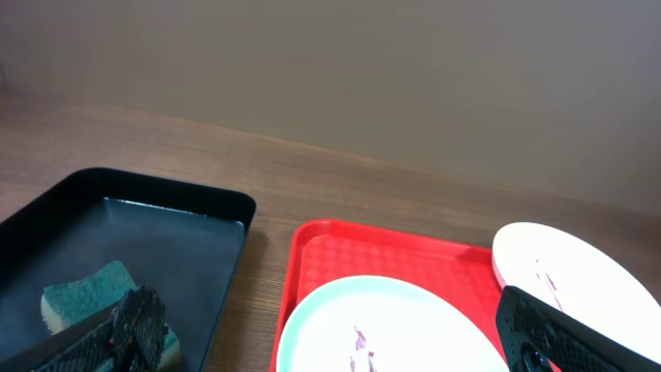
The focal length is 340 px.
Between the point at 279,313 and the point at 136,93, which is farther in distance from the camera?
the point at 136,93

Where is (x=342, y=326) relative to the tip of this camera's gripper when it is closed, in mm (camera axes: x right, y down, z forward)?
(10, 88, 197)

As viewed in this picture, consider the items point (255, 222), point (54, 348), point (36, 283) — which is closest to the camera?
point (54, 348)

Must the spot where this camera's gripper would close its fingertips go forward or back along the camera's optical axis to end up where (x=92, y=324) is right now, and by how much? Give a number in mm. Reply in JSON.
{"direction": "back", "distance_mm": 25}

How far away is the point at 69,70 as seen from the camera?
0.562 metres

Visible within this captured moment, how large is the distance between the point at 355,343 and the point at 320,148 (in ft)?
1.290

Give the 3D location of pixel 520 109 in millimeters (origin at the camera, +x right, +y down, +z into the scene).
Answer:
(327, -136, 579)

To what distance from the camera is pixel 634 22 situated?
50.7 cm

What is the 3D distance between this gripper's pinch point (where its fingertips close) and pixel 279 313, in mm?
215

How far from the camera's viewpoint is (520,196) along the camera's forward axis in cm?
61.7

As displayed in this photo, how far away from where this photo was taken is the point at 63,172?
39.8cm

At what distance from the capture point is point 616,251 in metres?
0.518

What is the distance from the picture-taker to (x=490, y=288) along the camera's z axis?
377mm

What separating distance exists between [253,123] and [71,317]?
43.2cm

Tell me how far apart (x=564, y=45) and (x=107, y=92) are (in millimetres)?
764

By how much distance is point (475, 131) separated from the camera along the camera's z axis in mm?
601

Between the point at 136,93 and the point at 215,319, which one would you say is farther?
the point at 136,93

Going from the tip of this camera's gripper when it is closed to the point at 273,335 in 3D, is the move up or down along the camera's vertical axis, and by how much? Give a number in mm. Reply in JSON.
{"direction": "down", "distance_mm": 87}

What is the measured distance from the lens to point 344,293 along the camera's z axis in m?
0.308

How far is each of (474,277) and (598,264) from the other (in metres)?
0.171

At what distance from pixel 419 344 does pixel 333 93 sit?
415mm

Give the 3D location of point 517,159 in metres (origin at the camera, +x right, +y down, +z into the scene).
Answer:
(0.350, -0.051, 0.627)

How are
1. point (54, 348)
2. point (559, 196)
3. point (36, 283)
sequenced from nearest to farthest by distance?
point (54, 348)
point (36, 283)
point (559, 196)

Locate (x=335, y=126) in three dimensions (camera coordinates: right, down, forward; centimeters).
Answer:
(0.6, -10.8, 60.2)

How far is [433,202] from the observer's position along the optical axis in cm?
52.9

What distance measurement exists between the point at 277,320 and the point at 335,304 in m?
0.053

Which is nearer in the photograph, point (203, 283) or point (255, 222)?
point (203, 283)
